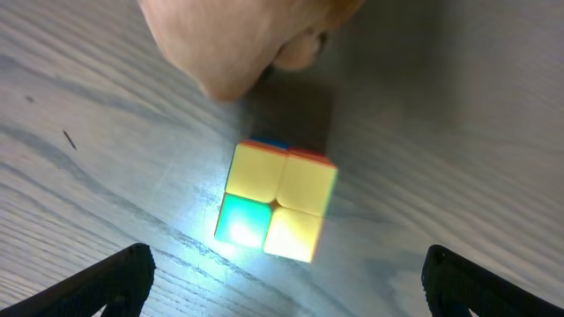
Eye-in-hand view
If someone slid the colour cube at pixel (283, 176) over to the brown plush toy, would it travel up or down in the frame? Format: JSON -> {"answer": "up"}
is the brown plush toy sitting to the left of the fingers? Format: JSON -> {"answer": true}
